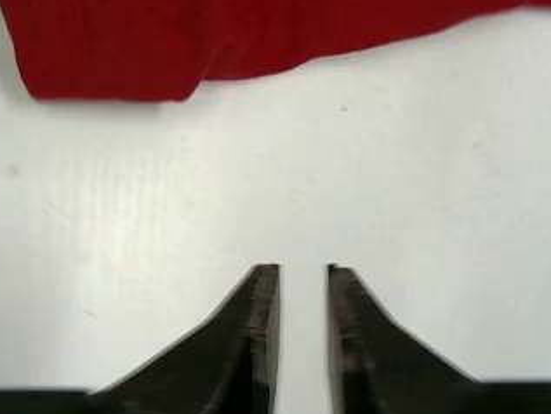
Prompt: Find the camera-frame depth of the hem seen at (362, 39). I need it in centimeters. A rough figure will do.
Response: Around 27 centimeters.

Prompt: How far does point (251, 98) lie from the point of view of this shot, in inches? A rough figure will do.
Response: Around 10 inches.

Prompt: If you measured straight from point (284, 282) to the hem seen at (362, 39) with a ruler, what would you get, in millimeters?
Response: Around 105 millimeters.

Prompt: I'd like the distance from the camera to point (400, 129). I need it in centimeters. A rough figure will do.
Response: Around 29 centimeters.

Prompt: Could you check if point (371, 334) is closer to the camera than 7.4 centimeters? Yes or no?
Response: No.

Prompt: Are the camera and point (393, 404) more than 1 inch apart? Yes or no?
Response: Yes.

